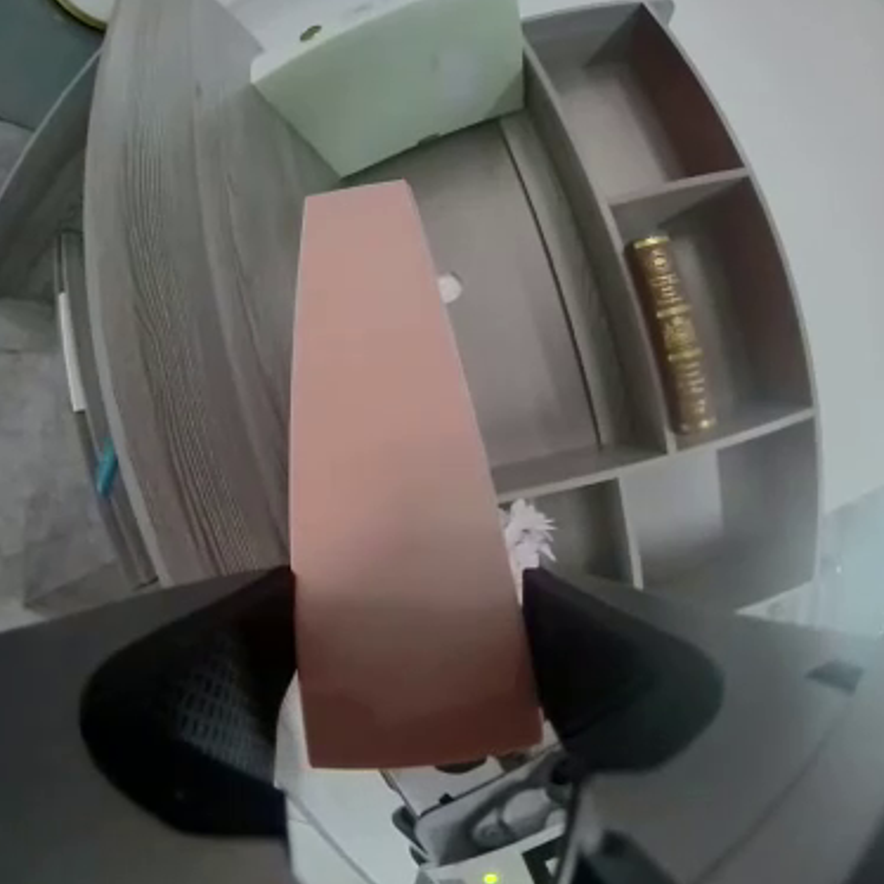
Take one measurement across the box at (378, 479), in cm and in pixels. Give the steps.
Real size ≈ 5.8 cm
Endpoints: (289, 492), (488, 463)
Apparent size = √((488 - 289)² + (492 - 463)²) = 201 px
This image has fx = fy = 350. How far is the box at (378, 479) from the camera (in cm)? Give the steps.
Distance from the camera = focal length · real size / apparent size = 350 · 5.8 / 201 = 10.1 cm
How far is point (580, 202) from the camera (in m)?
0.408
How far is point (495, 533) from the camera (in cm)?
9.2
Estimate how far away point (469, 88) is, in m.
0.398
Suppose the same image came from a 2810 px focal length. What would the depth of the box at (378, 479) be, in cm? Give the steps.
Distance from the camera = focal length · real size / apparent size = 2810 · 5.8 / 201 = 81.1 cm
